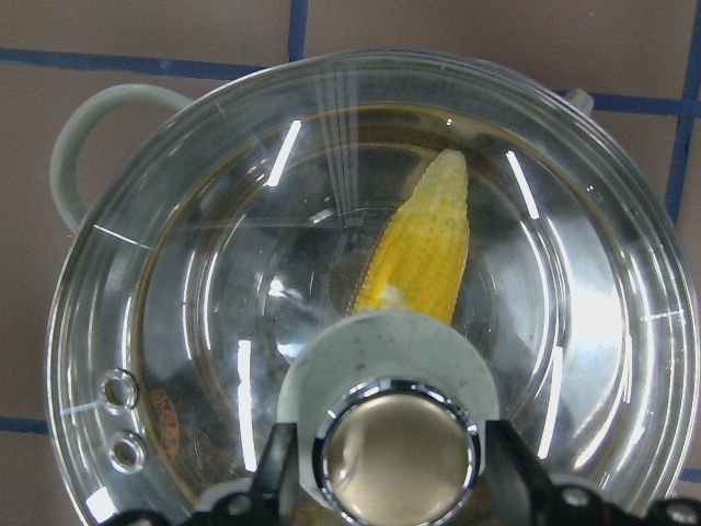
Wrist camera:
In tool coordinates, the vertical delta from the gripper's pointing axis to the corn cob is 0.050 m up.
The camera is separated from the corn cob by 0.236 m.
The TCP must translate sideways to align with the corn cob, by 0.018 m right.
